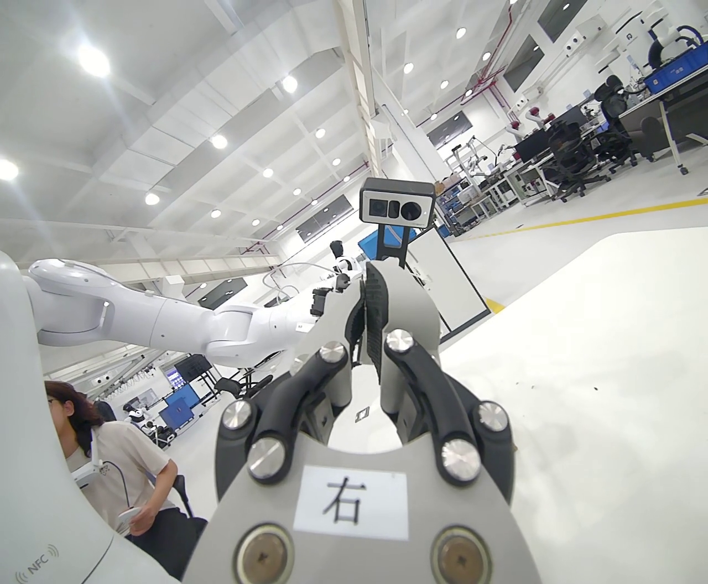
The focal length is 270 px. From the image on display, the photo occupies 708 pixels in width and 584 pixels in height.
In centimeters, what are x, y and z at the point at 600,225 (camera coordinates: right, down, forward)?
(248.6, -60.5, 255.1)

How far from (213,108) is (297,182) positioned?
129.24 inches

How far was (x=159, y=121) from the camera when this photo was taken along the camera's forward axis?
2.705 metres

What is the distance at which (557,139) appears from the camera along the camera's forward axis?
4.287 metres

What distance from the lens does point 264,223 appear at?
671.7cm

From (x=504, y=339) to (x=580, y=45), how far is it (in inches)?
277.18

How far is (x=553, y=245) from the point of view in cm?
293.5

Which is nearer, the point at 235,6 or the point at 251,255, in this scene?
the point at 235,6

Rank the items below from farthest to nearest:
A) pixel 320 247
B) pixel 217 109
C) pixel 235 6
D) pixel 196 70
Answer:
1. pixel 320 247
2. pixel 217 109
3. pixel 196 70
4. pixel 235 6

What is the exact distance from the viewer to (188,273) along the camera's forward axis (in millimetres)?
5633

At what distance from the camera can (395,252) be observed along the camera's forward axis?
0.276 m

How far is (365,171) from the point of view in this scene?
672.4 cm

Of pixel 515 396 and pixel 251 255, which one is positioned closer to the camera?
pixel 515 396

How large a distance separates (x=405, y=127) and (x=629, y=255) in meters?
5.519

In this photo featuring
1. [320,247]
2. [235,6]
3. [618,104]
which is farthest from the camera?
[320,247]

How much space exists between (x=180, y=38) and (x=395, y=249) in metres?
3.444

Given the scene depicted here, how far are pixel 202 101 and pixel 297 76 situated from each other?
1413mm

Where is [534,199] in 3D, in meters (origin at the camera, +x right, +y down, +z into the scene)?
(3.786, -1.814, 5.466)

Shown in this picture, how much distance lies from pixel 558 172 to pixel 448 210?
2531 mm

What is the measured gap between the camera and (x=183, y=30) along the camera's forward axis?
216.1cm

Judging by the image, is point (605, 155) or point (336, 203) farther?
point (336, 203)

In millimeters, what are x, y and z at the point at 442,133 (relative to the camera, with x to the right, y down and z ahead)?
(2239, -3916, 6657)

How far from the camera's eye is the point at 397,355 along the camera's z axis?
83 millimetres
